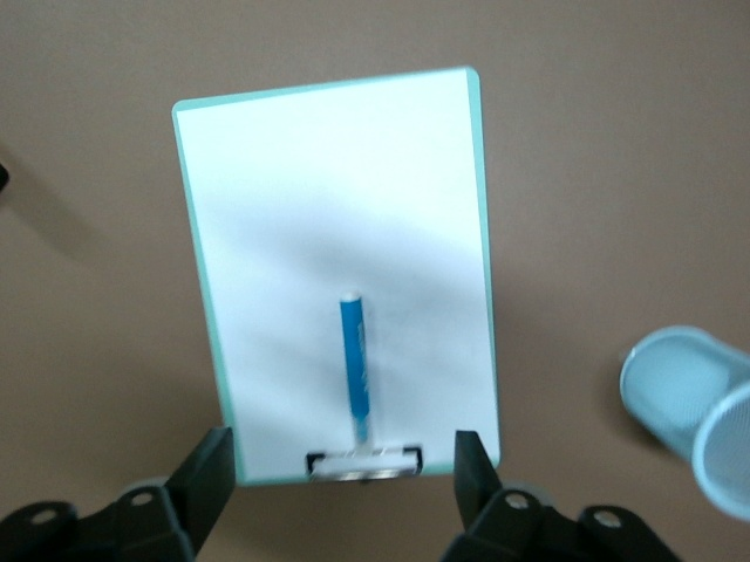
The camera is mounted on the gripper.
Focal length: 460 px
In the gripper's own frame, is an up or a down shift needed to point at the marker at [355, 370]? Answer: Down
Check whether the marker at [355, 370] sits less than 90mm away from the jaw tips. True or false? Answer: False
